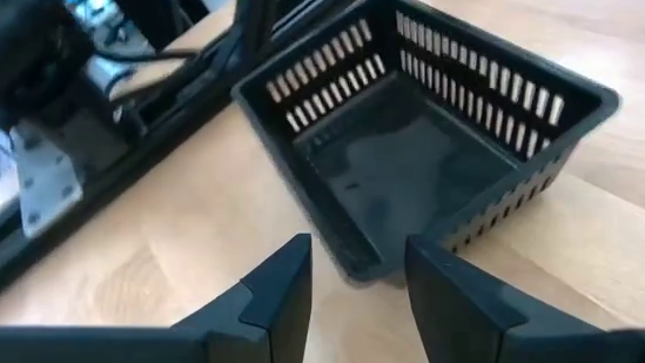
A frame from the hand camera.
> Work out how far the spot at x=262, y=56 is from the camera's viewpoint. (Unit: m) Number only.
0.319
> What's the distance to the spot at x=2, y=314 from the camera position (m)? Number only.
0.263
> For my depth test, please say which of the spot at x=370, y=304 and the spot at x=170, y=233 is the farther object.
spot at x=170, y=233
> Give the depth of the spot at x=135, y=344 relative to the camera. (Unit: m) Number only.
0.034
